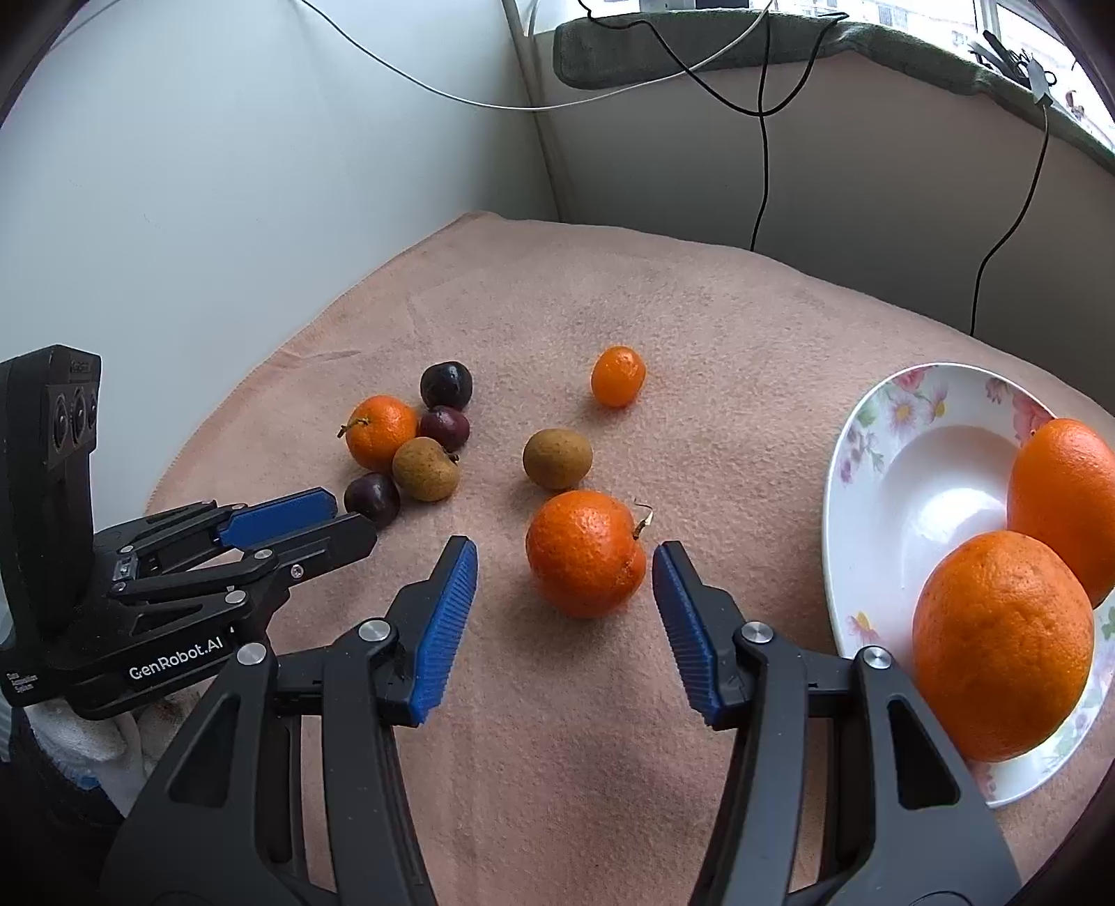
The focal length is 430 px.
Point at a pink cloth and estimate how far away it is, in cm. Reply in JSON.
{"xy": [566, 775], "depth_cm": 10.3}
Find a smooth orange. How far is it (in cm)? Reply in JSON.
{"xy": [586, 558], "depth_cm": 12.0}
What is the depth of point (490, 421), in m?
0.211
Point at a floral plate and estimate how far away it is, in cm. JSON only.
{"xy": [927, 448], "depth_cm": 12.9}
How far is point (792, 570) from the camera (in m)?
0.133
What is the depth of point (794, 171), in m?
0.284
